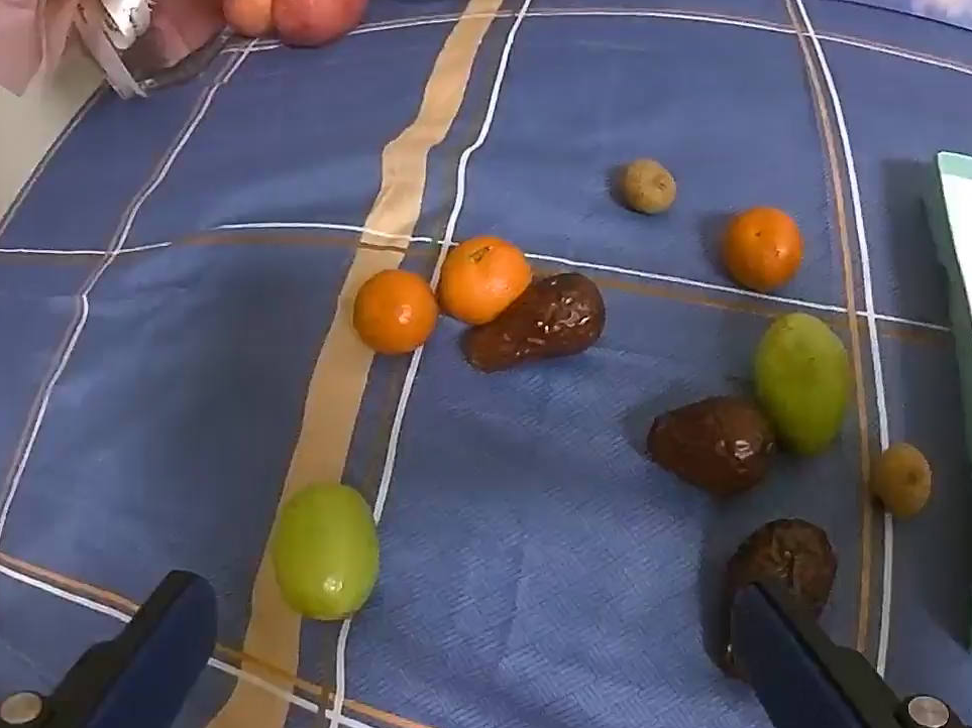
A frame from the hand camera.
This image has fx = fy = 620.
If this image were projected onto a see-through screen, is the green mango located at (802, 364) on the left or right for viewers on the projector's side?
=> right
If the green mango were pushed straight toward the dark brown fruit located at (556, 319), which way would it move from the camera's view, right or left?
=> left
